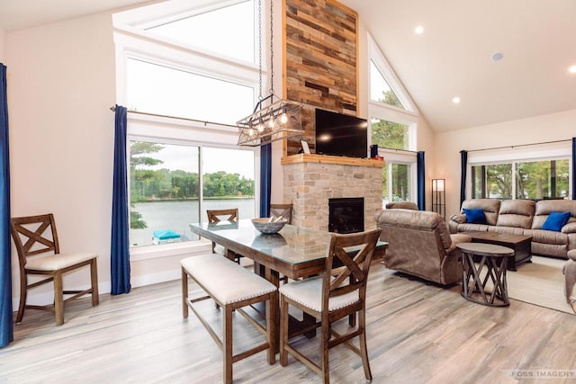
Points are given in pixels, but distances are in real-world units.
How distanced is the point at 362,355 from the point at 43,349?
244cm

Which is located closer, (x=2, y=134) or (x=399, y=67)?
(x=2, y=134)

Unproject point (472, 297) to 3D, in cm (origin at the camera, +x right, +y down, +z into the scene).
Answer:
(207, 118, 306)

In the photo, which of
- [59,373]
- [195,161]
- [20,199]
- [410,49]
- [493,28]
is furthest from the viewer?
[410,49]

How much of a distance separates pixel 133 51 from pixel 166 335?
3.41m

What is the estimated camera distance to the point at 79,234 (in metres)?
3.17

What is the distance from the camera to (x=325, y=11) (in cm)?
534

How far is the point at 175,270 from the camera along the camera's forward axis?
12.4 ft

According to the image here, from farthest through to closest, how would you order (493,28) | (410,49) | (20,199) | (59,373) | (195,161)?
(410,49)
(493,28)
(195,161)
(20,199)
(59,373)

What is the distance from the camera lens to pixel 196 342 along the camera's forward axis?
88.0 inches

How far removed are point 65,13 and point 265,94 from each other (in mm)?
2657

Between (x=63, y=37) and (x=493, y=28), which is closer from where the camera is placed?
(x=63, y=37)

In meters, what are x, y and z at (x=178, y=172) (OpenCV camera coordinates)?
(-1.58, -0.29, 3.96)

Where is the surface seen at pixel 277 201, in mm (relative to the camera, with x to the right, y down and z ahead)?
(-180, 172, 4754)

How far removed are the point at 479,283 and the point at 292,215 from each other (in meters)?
2.64

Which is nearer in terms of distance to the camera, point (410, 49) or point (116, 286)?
point (116, 286)

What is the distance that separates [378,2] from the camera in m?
5.40

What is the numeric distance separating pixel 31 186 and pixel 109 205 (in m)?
0.73

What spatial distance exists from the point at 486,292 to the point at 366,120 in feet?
12.0

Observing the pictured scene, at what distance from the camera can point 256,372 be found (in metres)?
1.88

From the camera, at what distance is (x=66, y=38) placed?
3.06m

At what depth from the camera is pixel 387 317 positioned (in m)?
2.63

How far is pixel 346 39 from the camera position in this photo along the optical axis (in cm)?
568
